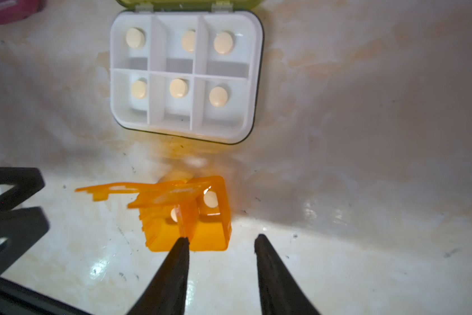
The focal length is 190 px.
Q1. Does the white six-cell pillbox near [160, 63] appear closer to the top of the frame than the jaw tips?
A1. Yes.

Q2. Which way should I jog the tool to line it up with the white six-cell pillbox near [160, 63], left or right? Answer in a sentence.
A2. To reach the white six-cell pillbox near [160, 63], the hand has to go left.

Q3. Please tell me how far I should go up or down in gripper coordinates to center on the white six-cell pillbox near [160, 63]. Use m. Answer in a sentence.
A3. The TCP, moving up or down in the gripper's own frame to center on the white six-cell pillbox near [160, 63], needs to go 0.076 m up.

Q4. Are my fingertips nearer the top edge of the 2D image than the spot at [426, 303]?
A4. Yes.

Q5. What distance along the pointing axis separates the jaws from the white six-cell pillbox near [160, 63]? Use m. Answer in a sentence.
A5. Depth-wise, along the approach, the white six-cell pillbox near [160, 63] lies in front of the fingers by 0.067 m.

